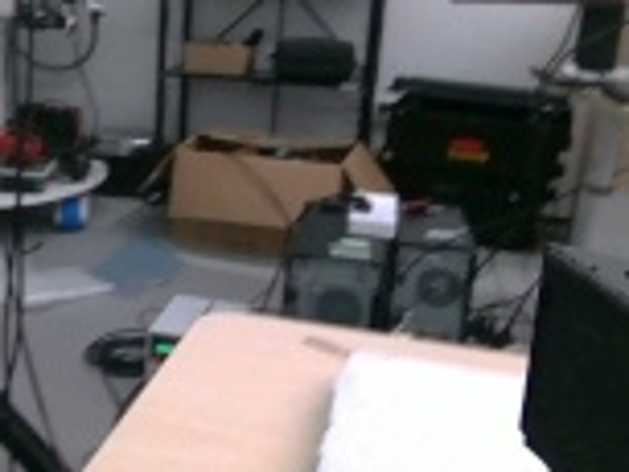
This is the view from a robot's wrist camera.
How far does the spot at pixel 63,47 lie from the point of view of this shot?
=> I'd estimate 3.23 metres.
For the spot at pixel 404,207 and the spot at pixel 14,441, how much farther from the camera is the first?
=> The spot at pixel 404,207 is 0.80 metres farther back.
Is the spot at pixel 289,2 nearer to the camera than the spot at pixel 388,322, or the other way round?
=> The spot at pixel 388,322 is the nearer one.
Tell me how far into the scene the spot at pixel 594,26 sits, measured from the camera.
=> The camera is 1.84 metres from the spot at pixel 594,26.
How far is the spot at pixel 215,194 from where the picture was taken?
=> 2.68 metres or so.
